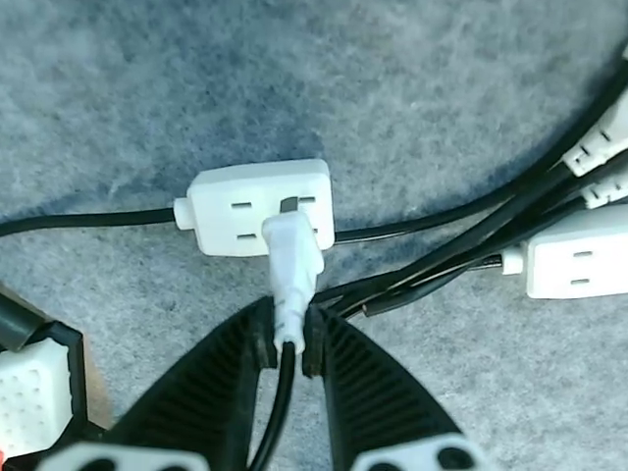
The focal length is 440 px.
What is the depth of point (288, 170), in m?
0.157
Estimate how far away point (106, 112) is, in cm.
16.0
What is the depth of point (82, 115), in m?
0.161
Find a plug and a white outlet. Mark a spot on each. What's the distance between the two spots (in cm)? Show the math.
Plug: pixel (292, 257), depth ≈ 13.0 cm
White outlet: pixel (231, 208), depth ≈ 15.7 cm
Offset across the image ≈ 2.9 cm
Depth offset = 15.7 - 13.0 = 2.7 cm
Straight-line distance = sqrt(offset across the image^2 + depth offset^2) = sqrt(2.9^2 + 2.7^2) = 4.0 cm
